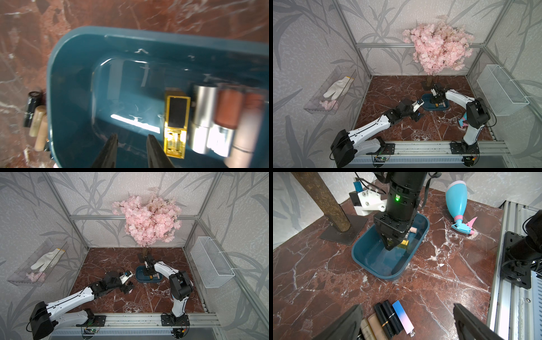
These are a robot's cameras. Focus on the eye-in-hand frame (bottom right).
[INFO] the blue spray bottle at (x=457, y=200) side relative to gripper (left/right): right
[INFO] left-right and up-down from the tool axis to the blue-to-pink lipstick at (x=402, y=317): left 0.4 inches, down 5.6 inches
[INFO] end effector advance needed to reach the blue-to-pink lipstick at (x=402, y=317): 3.1 inches
